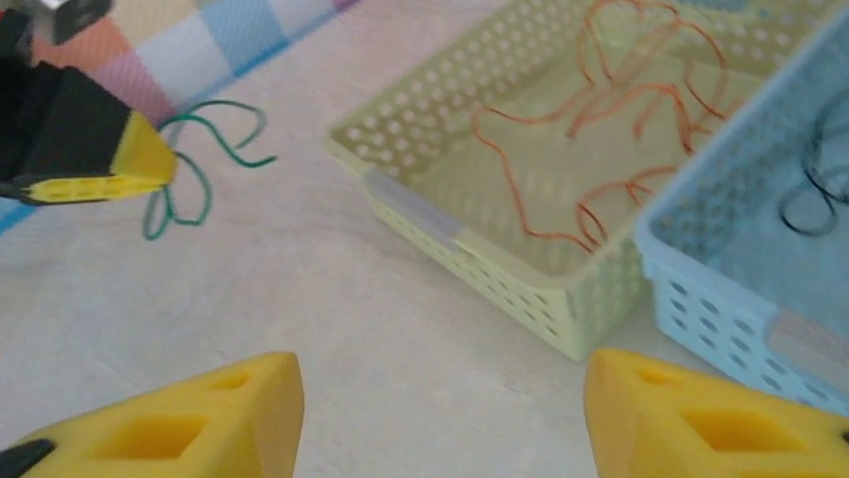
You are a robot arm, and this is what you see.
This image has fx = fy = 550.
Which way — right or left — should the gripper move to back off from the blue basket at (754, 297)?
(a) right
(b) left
(b) left
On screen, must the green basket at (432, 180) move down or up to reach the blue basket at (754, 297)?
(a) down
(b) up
(a) down
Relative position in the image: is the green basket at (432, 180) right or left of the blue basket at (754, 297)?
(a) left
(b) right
(a) left
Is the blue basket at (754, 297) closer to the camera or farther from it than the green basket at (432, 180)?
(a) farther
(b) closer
(b) closer
